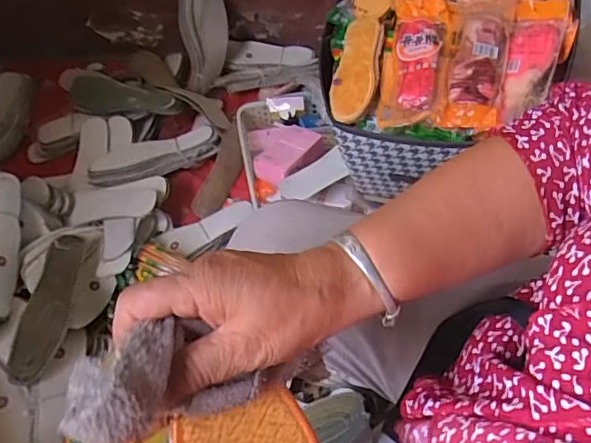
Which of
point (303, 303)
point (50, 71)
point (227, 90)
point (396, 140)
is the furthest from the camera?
point (50, 71)

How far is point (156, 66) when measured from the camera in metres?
1.268

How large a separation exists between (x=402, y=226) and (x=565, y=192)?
4.40 inches

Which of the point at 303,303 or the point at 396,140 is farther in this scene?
the point at 396,140

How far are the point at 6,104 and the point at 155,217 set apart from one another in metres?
0.500

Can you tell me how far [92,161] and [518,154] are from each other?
36.19 inches

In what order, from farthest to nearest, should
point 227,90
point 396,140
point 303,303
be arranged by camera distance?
point 227,90 → point 396,140 → point 303,303

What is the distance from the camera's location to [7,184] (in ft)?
3.147

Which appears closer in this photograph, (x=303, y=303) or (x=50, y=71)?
(x=303, y=303)

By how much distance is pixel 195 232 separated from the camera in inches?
38.34

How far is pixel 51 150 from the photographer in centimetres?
115.3

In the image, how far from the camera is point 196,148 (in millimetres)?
1064

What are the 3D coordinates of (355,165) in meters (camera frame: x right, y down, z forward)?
(0.090, -0.084, 0.779)

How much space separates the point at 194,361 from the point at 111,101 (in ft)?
3.053

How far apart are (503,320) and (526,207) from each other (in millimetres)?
73

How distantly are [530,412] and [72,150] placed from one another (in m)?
1.080

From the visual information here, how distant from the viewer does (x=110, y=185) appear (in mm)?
1063

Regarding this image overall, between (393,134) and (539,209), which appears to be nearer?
(539,209)

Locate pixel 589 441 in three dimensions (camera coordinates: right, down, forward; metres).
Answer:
(0.116, 0.086, 0.208)

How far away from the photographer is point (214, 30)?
3.801 feet

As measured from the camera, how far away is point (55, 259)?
3.037ft

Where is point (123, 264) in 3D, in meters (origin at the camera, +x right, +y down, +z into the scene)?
(-0.261, 0.060, 0.895)

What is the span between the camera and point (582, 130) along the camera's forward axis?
0.311 meters
